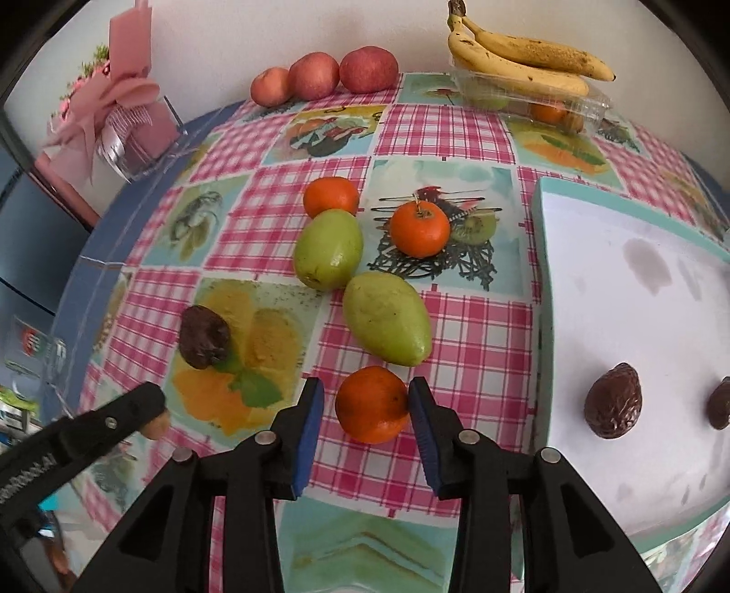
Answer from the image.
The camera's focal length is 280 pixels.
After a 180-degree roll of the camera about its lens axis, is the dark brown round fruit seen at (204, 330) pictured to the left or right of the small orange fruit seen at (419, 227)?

Right

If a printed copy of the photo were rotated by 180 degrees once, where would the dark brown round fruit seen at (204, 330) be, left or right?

Right

